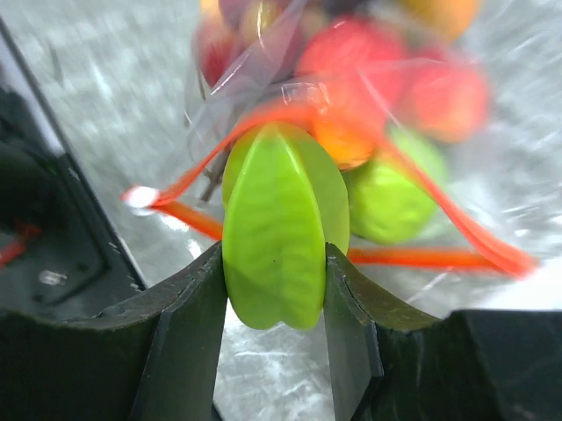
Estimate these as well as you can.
Query: Depth to point (311, 270), please. Give it in inches. Tell me briefly.
Result: Maybe 5.0 inches.
Query: How much distance separates the camera from point (33, 263), in inches? Answer in a sentence.
Result: The depth is 10.5 inches.
Query: What's the depth to point (391, 157), in inches? Tell me briefly.
Result: Roughly 7.9 inches.
